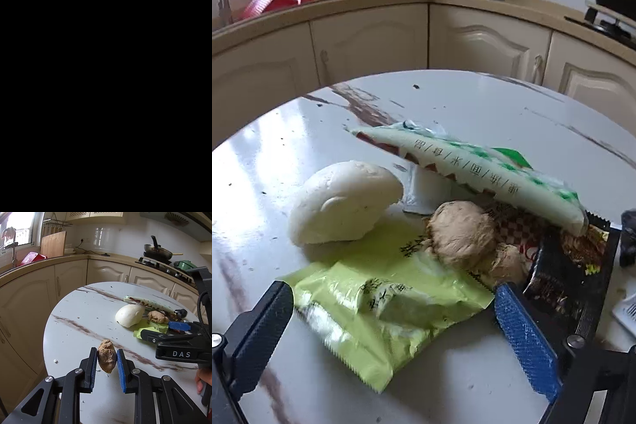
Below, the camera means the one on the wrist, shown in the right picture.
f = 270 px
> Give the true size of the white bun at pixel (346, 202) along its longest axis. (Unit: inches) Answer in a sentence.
In real life, the white bun at pixel (346, 202) is about 2.2 inches long.
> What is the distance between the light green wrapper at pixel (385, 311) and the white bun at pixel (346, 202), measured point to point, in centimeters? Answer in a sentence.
As the crow flies, the light green wrapper at pixel (385, 311) to the white bun at pixel (346, 202) is 5.2 centimeters.
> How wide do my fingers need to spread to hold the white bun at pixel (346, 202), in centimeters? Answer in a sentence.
The real-world width of the white bun at pixel (346, 202) is close to 3.9 centimeters.
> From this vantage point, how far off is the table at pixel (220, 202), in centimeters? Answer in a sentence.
The table at pixel (220, 202) appears at a camera distance of 16.4 centimeters.
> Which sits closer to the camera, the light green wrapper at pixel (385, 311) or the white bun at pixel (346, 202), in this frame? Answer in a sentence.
Between the light green wrapper at pixel (385, 311) and the white bun at pixel (346, 202), the lens is nearest to the light green wrapper.
